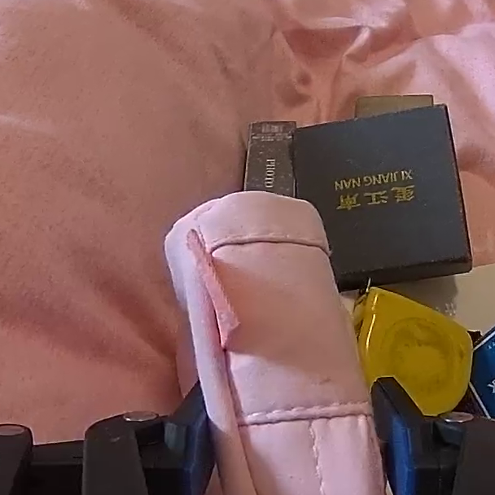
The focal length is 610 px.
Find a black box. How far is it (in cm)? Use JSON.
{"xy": [383, 192], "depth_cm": 26.8}
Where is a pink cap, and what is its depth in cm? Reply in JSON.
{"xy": [278, 340], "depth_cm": 12.6}
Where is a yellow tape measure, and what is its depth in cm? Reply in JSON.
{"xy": [412, 347], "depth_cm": 24.5}
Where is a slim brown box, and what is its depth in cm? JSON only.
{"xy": [269, 168], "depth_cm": 28.7}
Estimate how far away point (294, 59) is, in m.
0.39
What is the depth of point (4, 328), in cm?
14.5
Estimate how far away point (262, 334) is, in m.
0.13
